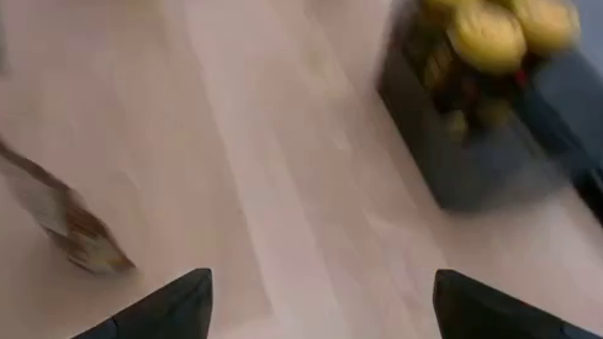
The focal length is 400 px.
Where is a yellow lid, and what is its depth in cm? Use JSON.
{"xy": [487, 38], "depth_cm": 26.9}
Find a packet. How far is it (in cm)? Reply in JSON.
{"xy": [46, 196], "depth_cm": 20.5}
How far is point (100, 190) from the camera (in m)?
0.303
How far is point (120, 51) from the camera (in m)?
0.378
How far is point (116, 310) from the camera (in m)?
0.261
